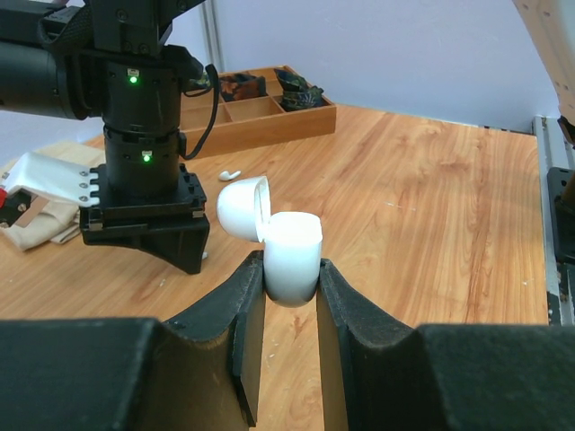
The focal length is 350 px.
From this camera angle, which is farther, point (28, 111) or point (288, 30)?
point (288, 30)

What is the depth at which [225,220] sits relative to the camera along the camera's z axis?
4.82 inches

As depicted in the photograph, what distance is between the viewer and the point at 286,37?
2.584ft

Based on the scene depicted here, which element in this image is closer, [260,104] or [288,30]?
[260,104]

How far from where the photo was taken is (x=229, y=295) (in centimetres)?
9.6

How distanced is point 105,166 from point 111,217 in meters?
0.061

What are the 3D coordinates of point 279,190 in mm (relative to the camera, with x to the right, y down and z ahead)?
(-18, -38, 485)

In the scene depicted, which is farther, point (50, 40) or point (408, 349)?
point (50, 40)

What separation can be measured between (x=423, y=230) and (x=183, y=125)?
429mm

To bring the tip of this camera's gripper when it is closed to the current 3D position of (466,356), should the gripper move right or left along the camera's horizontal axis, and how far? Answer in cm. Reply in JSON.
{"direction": "right", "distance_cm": 1.7}

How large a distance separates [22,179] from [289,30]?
679 millimetres

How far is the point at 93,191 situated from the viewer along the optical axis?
0.912 feet

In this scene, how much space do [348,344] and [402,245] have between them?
0.352 m

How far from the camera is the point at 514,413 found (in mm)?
29

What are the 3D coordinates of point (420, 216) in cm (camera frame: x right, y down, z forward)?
(15.8, -0.2, 43.4)

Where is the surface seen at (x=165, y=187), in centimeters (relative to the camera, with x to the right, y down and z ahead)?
(-10.6, -2.6, 29.1)

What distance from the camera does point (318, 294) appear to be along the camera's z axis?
12.5cm

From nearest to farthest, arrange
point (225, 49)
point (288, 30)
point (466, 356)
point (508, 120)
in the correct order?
point (466, 356)
point (508, 120)
point (288, 30)
point (225, 49)

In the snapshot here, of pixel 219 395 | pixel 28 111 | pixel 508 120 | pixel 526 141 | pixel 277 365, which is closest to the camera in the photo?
pixel 219 395

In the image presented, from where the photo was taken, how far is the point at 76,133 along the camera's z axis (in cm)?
62.7

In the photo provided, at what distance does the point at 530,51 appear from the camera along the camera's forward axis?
60.7 centimetres

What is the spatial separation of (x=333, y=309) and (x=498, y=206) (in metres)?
0.440

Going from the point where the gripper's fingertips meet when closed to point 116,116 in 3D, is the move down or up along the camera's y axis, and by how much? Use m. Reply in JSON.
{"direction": "up", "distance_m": 0.092}

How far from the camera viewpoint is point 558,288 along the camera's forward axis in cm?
34.3

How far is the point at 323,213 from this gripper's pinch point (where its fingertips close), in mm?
299

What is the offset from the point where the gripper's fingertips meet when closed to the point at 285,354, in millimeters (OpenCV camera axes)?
(-6, 96, 147)

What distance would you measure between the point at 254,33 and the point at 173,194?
0.662 meters
